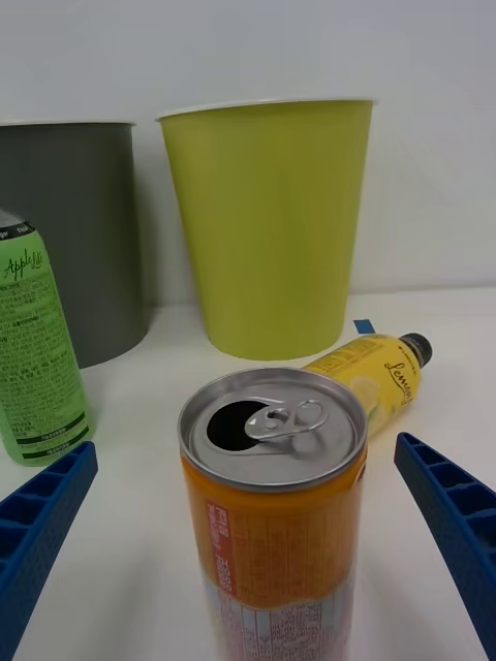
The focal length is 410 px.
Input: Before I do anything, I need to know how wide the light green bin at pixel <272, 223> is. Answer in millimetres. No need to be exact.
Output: 167 mm
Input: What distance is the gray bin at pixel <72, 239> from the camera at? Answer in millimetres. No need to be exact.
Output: 364 mm
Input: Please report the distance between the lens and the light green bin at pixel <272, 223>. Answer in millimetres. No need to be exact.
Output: 338 mm
